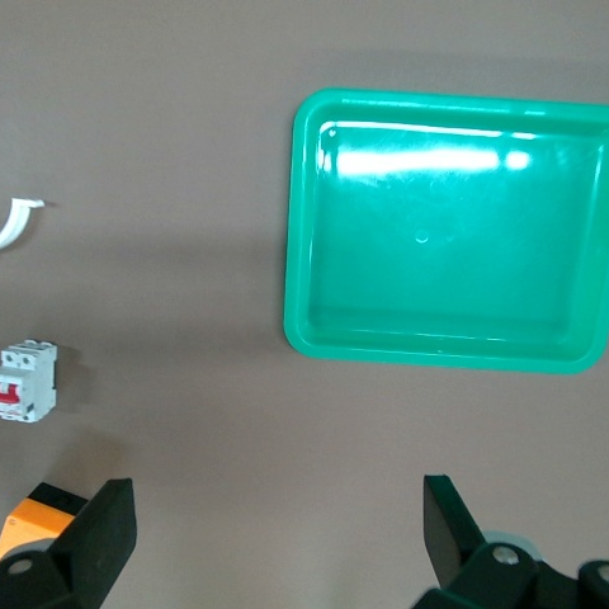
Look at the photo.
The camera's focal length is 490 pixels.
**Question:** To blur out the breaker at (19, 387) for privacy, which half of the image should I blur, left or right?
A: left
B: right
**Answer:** A

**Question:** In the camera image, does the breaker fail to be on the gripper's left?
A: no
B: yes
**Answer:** A

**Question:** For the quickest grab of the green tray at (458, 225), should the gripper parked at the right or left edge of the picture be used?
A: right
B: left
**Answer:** A

